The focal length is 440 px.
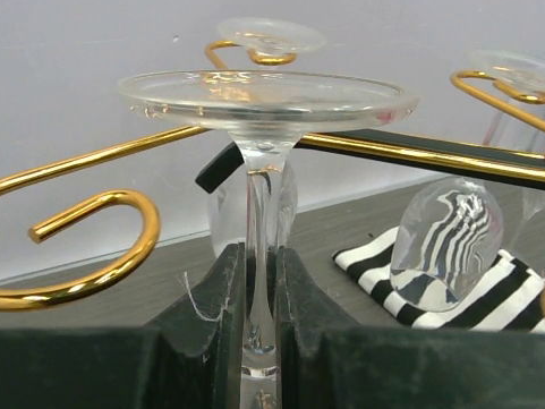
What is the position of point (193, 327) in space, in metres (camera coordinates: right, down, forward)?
(-0.014, 0.022, 0.080)

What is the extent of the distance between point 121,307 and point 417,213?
0.304 m

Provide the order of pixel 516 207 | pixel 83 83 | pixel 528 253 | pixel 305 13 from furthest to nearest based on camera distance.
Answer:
pixel 516 207 → pixel 528 253 → pixel 305 13 → pixel 83 83

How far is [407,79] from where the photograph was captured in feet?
1.995

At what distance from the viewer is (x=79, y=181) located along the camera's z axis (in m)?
0.462

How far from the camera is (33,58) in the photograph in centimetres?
38.0

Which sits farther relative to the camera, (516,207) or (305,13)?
(516,207)

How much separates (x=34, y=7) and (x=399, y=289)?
37.4 cm

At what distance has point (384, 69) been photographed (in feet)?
1.901

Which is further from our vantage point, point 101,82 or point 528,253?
point 528,253

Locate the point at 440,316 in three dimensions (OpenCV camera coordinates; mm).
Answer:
(173, 116, 460)

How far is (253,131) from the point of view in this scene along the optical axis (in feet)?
0.338

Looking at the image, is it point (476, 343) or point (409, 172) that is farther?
point (409, 172)

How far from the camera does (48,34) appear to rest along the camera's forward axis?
376mm

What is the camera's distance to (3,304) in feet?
0.285

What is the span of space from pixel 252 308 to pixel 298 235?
450 mm

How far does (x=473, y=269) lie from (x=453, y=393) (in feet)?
1.029

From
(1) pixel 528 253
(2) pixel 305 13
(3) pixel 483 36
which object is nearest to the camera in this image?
(2) pixel 305 13

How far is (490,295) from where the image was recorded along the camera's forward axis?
0.499 metres

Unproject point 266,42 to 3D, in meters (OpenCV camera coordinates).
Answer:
(-0.004, -0.101, 0.276)

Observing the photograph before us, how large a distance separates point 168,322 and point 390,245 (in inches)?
19.87

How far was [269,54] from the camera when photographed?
10.53 inches
